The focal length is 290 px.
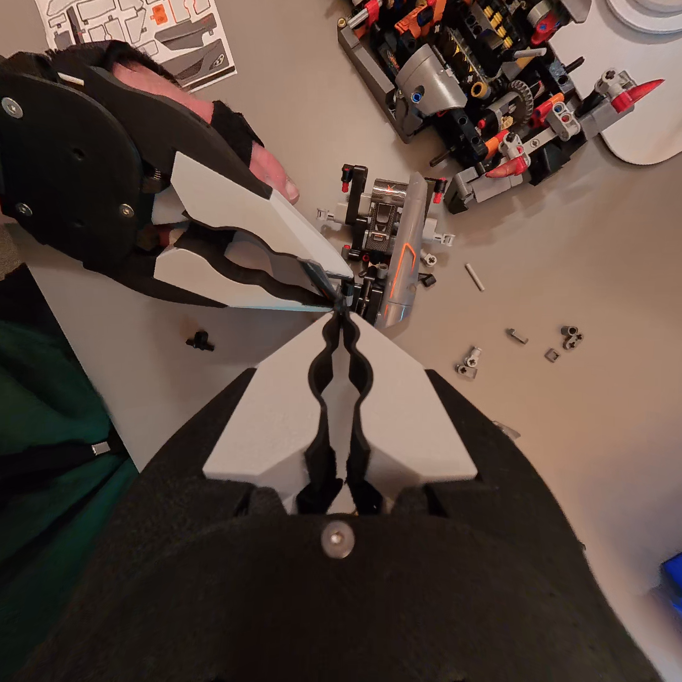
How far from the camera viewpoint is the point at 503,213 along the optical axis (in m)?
0.221

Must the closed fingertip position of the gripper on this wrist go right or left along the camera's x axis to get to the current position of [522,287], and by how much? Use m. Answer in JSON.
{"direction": "right", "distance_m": 0.140}

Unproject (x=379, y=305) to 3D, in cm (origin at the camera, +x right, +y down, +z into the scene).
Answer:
(2.6, -2.4, 19.6)

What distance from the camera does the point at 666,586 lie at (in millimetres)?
217

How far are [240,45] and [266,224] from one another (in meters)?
0.214

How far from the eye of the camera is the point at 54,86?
102 millimetres

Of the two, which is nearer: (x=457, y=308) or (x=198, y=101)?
(x=198, y=101)

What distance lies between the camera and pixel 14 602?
0.181 meters

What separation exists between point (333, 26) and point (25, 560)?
44.9cm

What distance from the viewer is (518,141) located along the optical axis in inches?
7.38

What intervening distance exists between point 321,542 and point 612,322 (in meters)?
0.271

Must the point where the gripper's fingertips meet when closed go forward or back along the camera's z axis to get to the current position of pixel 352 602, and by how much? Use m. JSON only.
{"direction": "back", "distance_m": 0.110}

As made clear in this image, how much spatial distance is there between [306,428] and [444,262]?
0.647ft

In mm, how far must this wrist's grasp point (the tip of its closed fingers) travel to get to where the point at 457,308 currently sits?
119

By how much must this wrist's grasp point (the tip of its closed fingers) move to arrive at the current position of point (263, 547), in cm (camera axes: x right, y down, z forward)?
(-1.4, 5.0, -10.4)

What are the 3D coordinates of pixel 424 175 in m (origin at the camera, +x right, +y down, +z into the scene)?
(0.066, -0.131, 0.226)

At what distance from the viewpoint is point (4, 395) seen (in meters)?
0.205

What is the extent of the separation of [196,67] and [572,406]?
0.410 m

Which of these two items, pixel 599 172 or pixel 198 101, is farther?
pixel 599 172

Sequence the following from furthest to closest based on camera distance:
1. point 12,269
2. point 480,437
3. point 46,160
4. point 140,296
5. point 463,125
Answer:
point 12,269
point 140,296
point 463,125
point 46,160
point 480,437

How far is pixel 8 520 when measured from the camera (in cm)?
18.6

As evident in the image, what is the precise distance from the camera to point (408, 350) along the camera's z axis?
23.2 cm

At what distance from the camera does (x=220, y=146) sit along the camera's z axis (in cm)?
12.0

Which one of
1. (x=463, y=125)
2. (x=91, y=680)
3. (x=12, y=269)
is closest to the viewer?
(x=91, y=680)

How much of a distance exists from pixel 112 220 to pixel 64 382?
19.3 cm

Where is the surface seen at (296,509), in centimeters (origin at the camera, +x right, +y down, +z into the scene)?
(-3.7, 14.0, 23.8)

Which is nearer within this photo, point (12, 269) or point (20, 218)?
point (20, 218)
